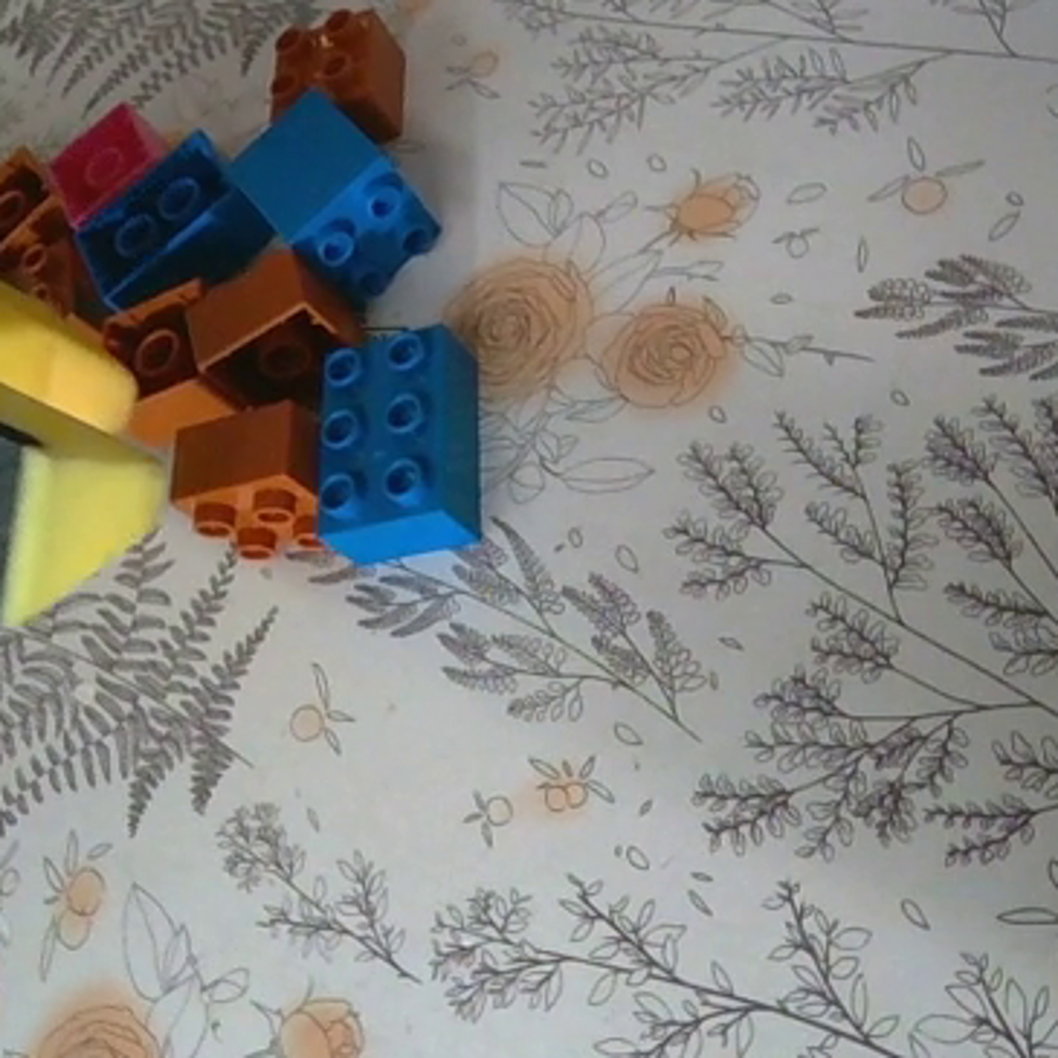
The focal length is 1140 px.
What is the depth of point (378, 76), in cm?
30.8
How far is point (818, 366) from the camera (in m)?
0.239
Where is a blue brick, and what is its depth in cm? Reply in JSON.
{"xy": [395, 459], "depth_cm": 24.6}
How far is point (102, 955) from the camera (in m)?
0.252
